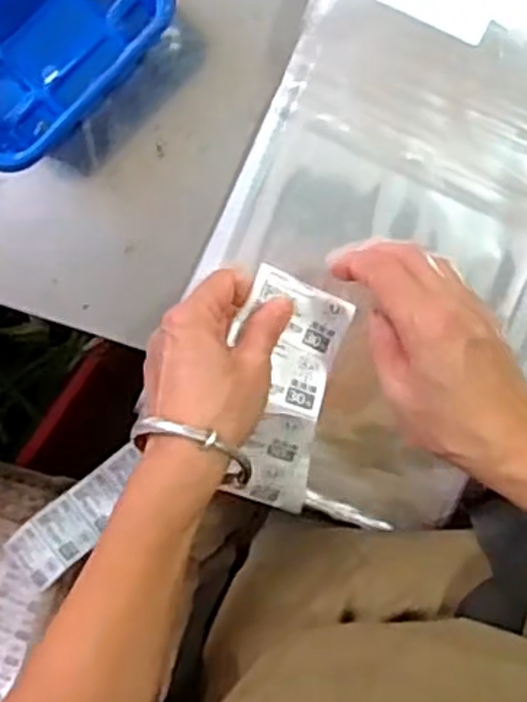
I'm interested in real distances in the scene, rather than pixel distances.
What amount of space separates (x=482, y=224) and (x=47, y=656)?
311 millimetres

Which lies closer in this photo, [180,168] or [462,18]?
[462,18]

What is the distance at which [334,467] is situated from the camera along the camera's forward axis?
513 mm

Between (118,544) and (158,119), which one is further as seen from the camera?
(158,119)

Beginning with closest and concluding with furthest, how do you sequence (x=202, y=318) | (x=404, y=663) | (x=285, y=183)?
(x=404, y=663), (x=202, y=318), (x=285, y=183)

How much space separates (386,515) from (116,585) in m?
0.19

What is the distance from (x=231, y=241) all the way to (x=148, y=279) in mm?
58

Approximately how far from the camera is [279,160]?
474mm

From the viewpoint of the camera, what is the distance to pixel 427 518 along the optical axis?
0.50 m

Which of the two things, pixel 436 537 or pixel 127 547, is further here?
pixel 436 537

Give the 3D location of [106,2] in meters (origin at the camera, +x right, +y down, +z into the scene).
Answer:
(-0.095, -0.211, 0.479)

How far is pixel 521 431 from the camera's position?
0.38 meters

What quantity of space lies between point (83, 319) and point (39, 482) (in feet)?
1.89

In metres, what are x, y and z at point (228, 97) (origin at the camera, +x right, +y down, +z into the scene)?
(-0.022, -0.156, 0.492)

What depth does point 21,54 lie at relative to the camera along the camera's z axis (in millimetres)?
491

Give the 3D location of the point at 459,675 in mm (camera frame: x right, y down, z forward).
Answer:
(73, 118, 316)

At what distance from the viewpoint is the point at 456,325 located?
0.39 m

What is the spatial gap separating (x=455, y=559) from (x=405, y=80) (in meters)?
0.26

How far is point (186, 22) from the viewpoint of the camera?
0.49 metres

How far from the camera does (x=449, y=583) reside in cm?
40.7

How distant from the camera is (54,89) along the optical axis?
49.4 cm

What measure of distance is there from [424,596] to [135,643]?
13.4 centimetres

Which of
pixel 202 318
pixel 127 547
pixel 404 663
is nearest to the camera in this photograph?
pixel 404 663
